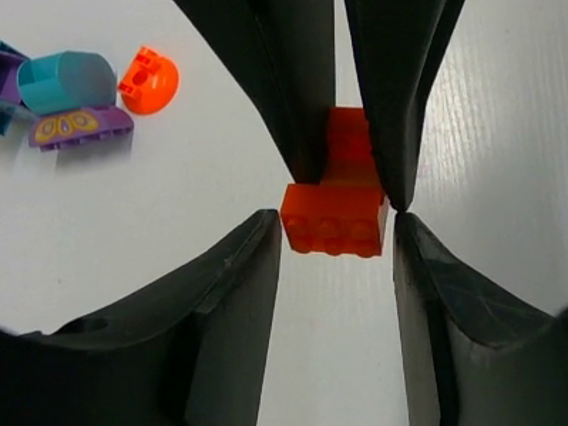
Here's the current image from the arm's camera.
If the camera panned left, would the loose legos's distance from the centre of the view grow?
a: no
b: yes
a
Seen from the wrist camera, if a straight sideways move brings the gripper against the loose legos, which side of the loose legos, right or left, stays untouched?
a: right
b: left
b
Suppose the loose legos and the wider brick at <335, 218> traded spots. Would the loose legos then be farther from the camera than the wider brick at <335, 218>?
a: no
b: yes
a
